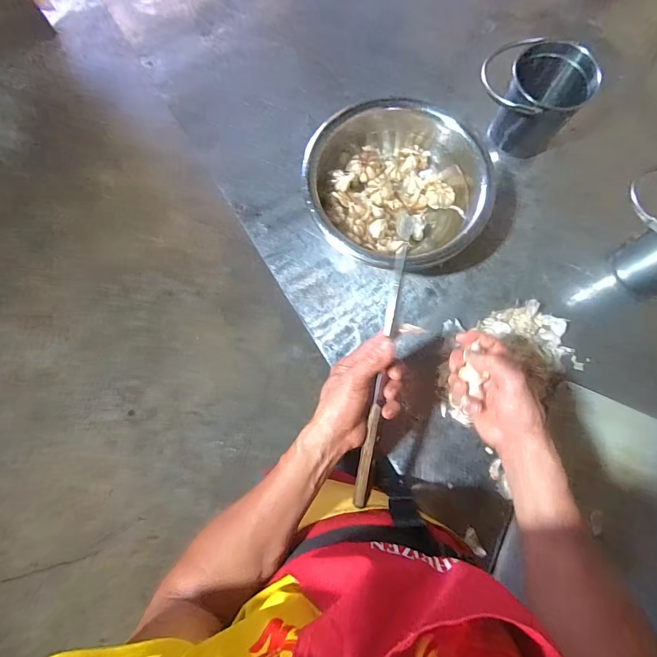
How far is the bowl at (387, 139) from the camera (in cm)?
63.6
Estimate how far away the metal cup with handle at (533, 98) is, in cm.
66.1
